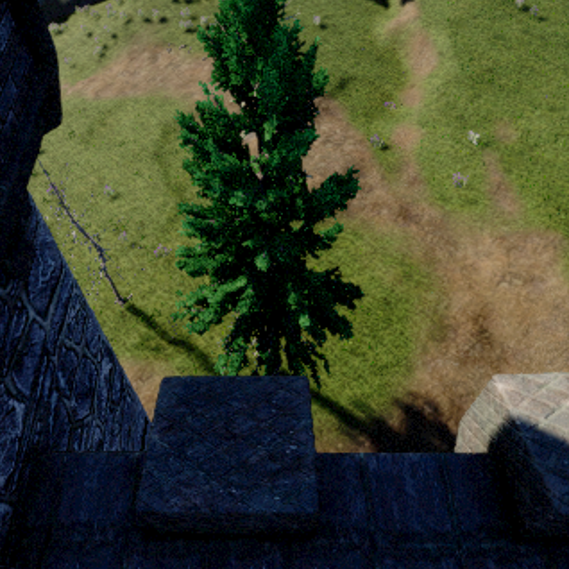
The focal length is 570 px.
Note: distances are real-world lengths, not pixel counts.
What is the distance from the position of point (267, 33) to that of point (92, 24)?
31.8m

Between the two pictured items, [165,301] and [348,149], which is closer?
[165,301]

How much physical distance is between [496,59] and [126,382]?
25.5 meters

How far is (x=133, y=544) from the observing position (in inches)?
204

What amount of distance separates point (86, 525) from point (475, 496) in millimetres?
3392

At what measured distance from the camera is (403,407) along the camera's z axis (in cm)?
1844

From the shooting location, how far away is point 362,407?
1842cm

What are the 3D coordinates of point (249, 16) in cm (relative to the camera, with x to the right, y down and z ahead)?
(-52, -392, 787)

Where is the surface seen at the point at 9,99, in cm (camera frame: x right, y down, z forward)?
(-195, -132, 375)

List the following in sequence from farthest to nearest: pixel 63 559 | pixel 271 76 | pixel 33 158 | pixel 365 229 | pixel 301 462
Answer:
pixel 365 229
pixel 271 76
pixel 63 559
pixel 301 462
pixel 33 158

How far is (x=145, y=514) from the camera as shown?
14.5 feet

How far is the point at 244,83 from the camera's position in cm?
910

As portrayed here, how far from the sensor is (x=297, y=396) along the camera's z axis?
5247mm

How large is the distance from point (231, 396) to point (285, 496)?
1.06 meters

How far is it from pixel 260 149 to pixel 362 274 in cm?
1194

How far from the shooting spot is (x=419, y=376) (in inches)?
749

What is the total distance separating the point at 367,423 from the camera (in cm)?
1816

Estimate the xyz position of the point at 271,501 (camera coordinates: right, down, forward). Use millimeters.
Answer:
(-127, 1534, 4424)

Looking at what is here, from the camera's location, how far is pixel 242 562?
5.13 metres

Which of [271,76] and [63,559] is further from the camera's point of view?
[271,76]

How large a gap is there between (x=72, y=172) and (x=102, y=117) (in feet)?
15.0

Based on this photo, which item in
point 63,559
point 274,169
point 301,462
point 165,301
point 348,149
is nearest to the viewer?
point 301,462
